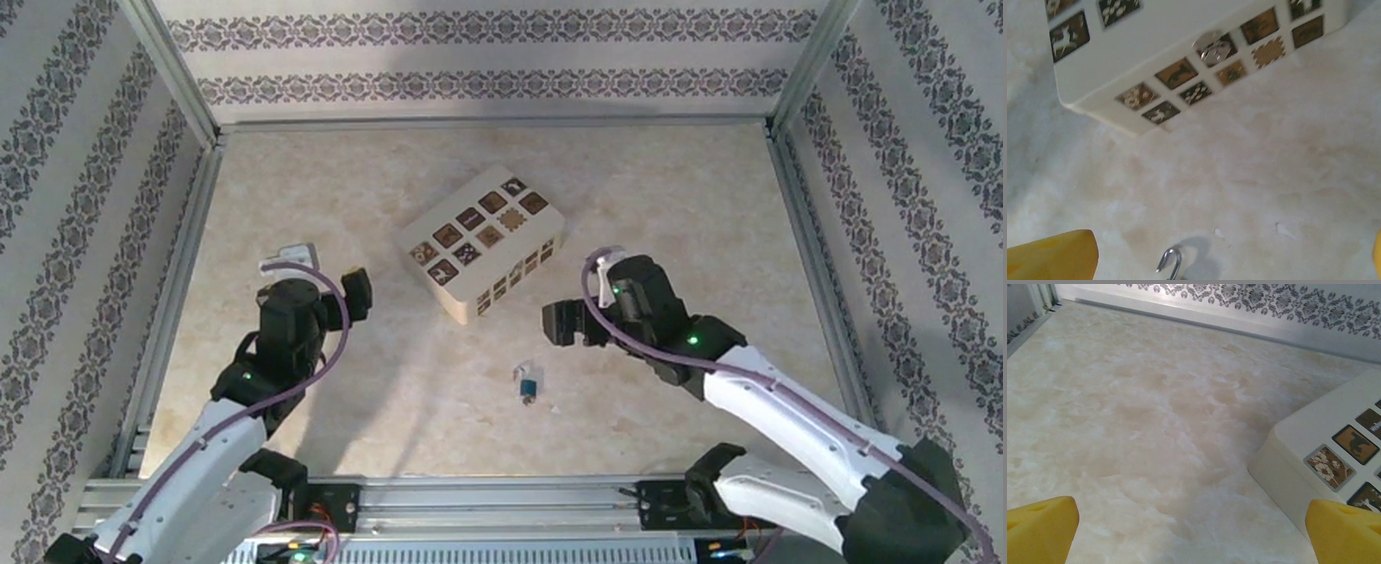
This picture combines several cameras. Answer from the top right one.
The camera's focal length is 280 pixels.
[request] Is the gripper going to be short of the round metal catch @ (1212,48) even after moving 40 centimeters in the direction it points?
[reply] No
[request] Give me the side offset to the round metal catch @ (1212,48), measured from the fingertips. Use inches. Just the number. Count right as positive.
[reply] -0.6
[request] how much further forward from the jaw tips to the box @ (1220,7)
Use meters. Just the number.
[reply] 0.141
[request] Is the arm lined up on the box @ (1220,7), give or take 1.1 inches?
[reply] No
